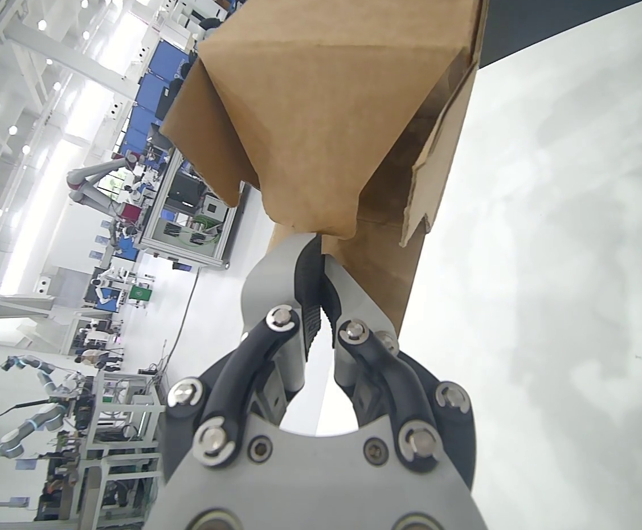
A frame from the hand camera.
Relative to the camera, the spot at pixel column 505, row 396 sits at a depth of 0.353 m.
From the camera's viewpoint, the farther of the spot at pixel column 570, row 229 and the spot at pixel column 134, row 440 is the spot at pixel column 134, row 440.
The distance between the lens and the spot at pixel column 493, row 98 is 0.476 m.
The nearer to the camera, of the spot at pixel column 591, row 319 and the spot at pixel column 28, row 122, is the spot at pixel column 591, row 319.
